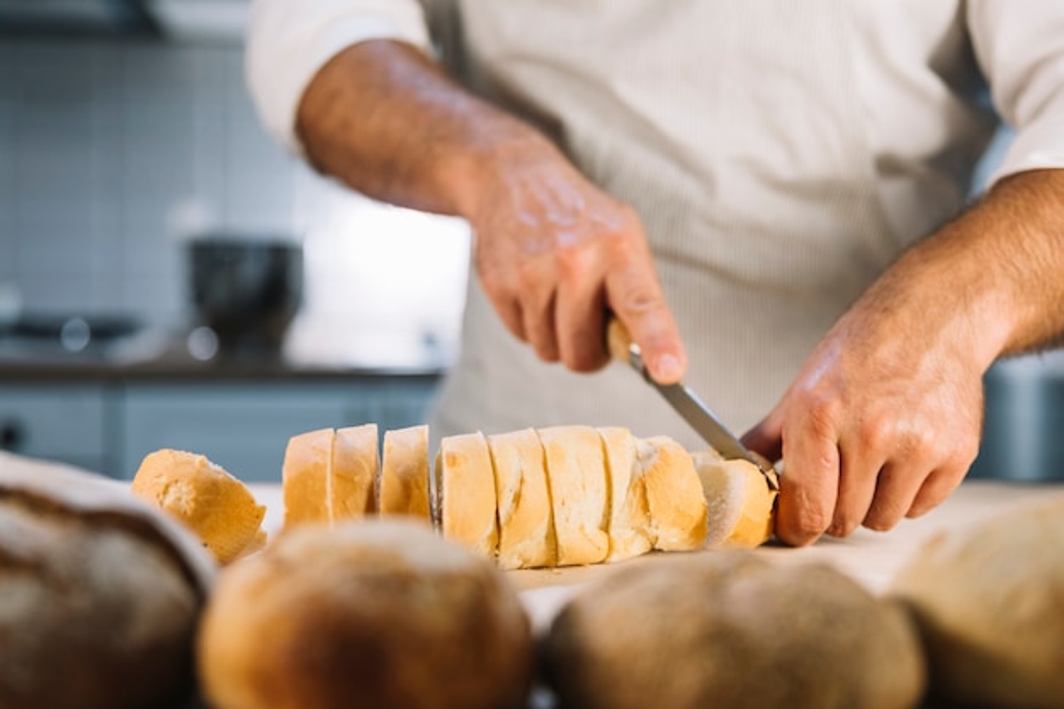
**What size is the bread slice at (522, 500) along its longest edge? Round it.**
about 0.07 m

